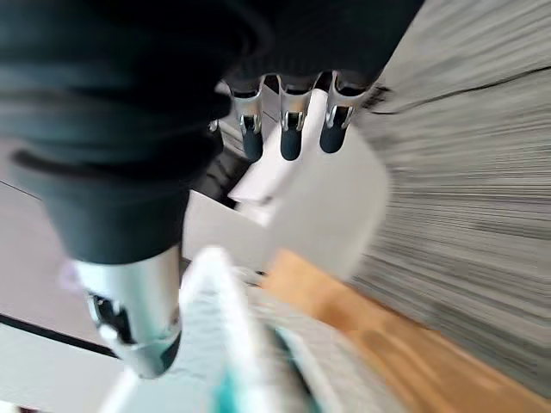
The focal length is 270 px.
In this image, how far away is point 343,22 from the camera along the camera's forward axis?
6.2cm

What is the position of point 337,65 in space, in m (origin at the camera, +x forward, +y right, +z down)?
(0.080, 0.022, -0.045)

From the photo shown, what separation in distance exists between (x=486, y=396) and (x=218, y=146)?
18.3 centimetres

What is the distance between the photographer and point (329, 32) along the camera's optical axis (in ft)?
0.209

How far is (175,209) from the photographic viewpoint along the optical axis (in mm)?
64

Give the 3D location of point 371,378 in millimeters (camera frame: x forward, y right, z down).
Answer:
(191, 77, 113)

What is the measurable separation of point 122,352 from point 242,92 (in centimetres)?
11.6

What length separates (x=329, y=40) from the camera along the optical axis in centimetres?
6.7

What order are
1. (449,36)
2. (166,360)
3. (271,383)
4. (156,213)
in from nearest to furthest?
(156,213) < (166,360) < (271,383) < (449,36)

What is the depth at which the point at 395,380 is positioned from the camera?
0.214 metres

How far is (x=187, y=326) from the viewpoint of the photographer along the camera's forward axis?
0.256 m

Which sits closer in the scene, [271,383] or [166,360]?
[166,360]

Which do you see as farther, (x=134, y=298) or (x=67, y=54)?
(x=134, y=298)

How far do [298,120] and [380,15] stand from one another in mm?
103

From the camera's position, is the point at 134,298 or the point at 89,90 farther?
the point at 134,298

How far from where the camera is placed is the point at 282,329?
0.602 ft

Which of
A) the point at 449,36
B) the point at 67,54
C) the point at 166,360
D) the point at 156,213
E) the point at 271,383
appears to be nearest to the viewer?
the point at 67,54

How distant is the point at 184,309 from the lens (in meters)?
0.253

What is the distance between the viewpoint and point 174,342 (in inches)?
3.26

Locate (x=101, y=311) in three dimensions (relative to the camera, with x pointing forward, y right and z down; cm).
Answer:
(6.8, -4.1, 2.3)

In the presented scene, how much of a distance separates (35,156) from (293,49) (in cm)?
6.0

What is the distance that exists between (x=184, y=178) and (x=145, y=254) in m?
0.021

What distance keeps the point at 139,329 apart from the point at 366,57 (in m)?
0.098
